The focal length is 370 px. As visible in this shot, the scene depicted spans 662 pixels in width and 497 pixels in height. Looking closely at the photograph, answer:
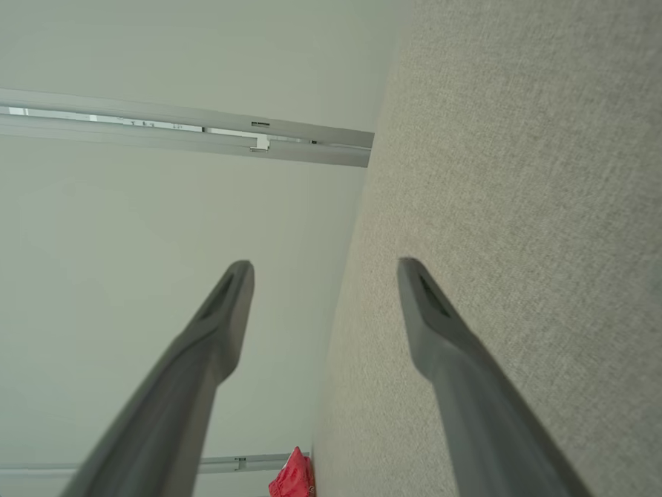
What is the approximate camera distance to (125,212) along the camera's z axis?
2.146ft

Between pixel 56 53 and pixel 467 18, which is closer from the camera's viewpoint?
pixel 467 18

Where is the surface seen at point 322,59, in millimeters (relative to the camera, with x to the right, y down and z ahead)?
(-15, -330, 631)

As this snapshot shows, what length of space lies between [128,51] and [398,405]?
2.109 feet

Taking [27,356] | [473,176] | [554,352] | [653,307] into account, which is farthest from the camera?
[27,356]

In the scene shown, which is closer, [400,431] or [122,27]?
[400,431]

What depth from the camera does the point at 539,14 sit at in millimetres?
167

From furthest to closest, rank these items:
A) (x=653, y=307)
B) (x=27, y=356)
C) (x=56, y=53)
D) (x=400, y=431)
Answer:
(x=27, y=356)
(x=56, y=53)
(x=400, y=431)
(x=653, y=307)

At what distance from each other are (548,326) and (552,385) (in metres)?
0.024

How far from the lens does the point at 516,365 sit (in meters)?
0.172

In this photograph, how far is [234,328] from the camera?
0.088m

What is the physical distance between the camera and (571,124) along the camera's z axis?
0.489 feet

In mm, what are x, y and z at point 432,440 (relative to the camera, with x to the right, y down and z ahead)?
(63, 120, 233)

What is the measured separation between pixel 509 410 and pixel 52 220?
77.9cm

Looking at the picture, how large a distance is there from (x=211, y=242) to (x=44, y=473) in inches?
31.72

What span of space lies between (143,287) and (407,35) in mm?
669

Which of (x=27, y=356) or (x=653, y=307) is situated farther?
(x=27, y=356)

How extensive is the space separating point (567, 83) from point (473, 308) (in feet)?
0.374

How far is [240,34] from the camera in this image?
1.922 feet

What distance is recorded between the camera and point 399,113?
32.1 centimetres

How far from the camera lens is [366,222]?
15.28 inches

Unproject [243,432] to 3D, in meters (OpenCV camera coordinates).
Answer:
(-0.250, 0.529, 1.040)

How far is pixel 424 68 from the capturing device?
0.276 metres
